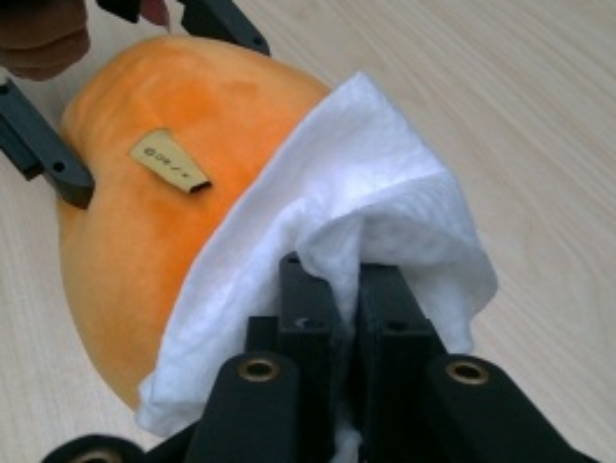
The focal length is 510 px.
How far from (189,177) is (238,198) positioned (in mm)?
12

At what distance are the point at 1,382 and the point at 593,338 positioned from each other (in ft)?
0.80

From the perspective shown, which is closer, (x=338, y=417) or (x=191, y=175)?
(x=338, y=417)

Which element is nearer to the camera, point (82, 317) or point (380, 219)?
point (380, 219)

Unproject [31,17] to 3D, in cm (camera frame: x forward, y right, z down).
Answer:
(19.4, -10.8, -8.3)

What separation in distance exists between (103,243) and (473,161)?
19.7 centimetres

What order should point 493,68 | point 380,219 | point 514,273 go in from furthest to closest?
1. point 493,68
2. point 514,273
3. point 380,219

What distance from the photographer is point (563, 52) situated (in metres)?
0.32

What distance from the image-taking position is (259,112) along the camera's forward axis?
0.391 feet

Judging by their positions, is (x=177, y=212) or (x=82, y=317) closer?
(x=177, y=212)

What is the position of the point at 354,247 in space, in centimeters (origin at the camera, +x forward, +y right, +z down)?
(9.1, 0.8, 0.3)

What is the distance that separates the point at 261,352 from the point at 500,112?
25.8cm

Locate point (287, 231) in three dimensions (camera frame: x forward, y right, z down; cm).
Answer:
(9.7, -0.4, 0.0)

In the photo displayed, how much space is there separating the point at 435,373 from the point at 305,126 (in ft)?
0.17

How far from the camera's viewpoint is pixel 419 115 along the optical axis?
0.938 ft

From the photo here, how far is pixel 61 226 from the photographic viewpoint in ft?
0.51

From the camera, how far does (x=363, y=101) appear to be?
0.336 ft

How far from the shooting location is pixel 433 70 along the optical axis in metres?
0.31

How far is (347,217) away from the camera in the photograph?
0.09m

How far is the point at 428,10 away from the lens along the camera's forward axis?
0.34 m

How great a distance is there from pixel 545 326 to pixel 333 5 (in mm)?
248

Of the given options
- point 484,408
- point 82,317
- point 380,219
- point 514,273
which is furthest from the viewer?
point 514,273

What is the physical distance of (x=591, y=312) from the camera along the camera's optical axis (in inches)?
8.55
